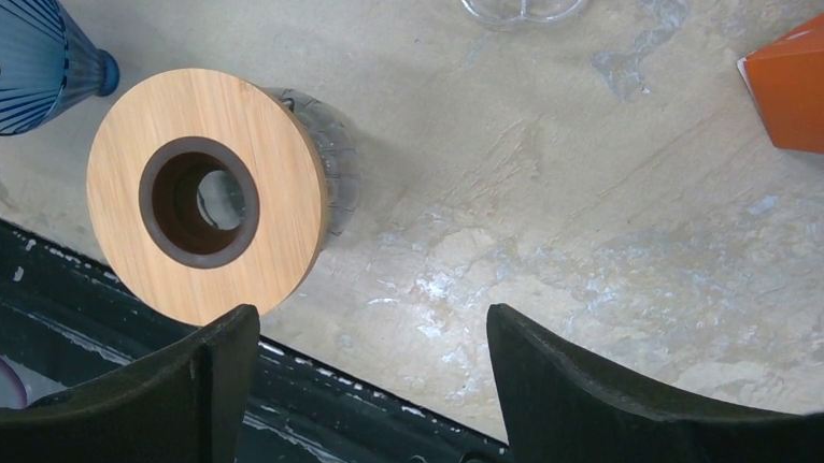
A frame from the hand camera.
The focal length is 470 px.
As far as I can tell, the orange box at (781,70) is 8.8 in from the camera.
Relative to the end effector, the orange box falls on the right.
